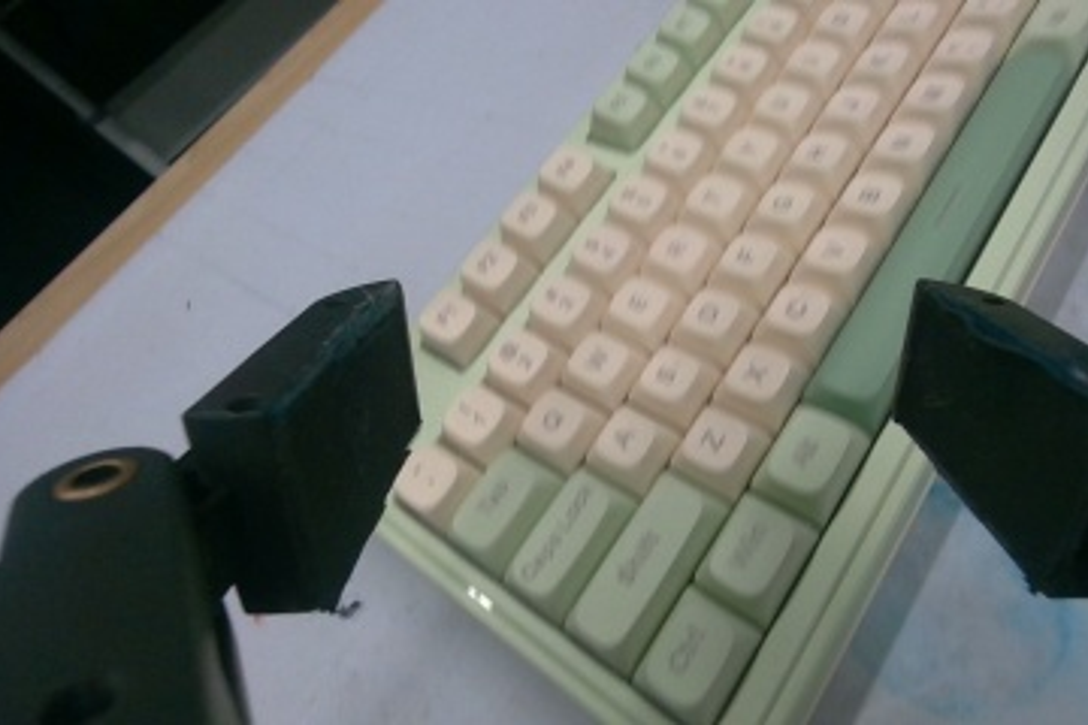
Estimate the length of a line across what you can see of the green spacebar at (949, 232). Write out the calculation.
Actual size ~ 1.8 cm
Opposite edges: (912, 212), (978, 249)
Size in pixels = sqrt((978 - 912)**2 + (249 - 212)**2) = 76 px
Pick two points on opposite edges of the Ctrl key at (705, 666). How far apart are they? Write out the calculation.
Actual size ~ 1.7 cm
Opposite edges: (657, 635), (734, 684)
Size in pixels = sqrt((734 - 657)**2 + (684 - 635)**2) = 91 px
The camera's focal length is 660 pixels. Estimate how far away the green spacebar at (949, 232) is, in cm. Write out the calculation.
Distance from the camera = focal length * actual size / size in pixels = 660 * 1.8 / 76 = 15.6 cm
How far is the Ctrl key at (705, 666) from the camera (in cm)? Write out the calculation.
Distance from the camera = focal length * actual size / size in pixels = 660 * 1.7 / 91 = 12.3 cm
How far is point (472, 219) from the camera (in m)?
0.260
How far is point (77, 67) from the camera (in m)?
1.238
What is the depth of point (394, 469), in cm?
9.4
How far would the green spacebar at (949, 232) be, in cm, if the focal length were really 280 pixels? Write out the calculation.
Distance from the camera = focal length * actual size / size in pixels = 280 * 1.8 / 76 = 6.6 cm
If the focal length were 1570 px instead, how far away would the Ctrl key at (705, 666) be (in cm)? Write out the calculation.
Distance from the camera = focal length * actual size / size in pixels = 1570 * 1.7 / 91 = 29.3 cm
